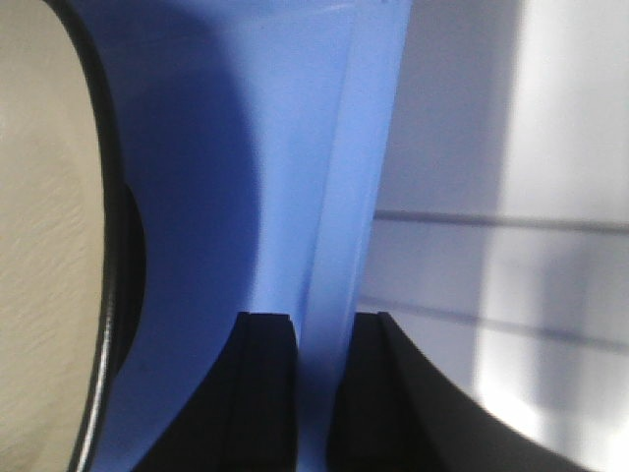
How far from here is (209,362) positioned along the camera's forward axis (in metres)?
0.174

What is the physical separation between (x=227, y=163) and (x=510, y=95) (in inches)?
4.21

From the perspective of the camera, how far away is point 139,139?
203mm

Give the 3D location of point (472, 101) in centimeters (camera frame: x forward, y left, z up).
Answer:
(18.9, -6.1, 4.6)

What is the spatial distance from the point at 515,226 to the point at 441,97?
0.059 m

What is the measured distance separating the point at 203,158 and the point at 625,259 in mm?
149

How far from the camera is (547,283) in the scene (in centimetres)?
17.4

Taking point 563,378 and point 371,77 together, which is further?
point 563,378

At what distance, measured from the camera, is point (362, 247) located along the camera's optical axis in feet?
0.318

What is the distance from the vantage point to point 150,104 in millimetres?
202

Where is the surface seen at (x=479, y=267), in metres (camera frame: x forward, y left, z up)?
(0.185, -0.063, -0.018)

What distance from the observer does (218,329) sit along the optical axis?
17.8 centimetres

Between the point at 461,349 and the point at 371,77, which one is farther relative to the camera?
the point at 461,349

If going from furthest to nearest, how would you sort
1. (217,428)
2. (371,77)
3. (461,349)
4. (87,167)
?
(461,349) > (87,167) > (371,77) > (217,428)

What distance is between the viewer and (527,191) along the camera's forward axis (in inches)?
7.00

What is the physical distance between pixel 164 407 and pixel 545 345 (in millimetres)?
136

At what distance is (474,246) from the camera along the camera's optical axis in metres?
0.186

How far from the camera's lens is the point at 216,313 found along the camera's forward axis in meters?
0.178

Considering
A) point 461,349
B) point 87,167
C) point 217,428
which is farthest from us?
point 461,349

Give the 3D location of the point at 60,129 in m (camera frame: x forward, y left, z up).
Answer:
(0.169, 0.087, 0.031)

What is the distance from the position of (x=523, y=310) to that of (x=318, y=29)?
4.81 inches

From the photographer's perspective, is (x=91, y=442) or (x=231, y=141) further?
(x=231, y=141)
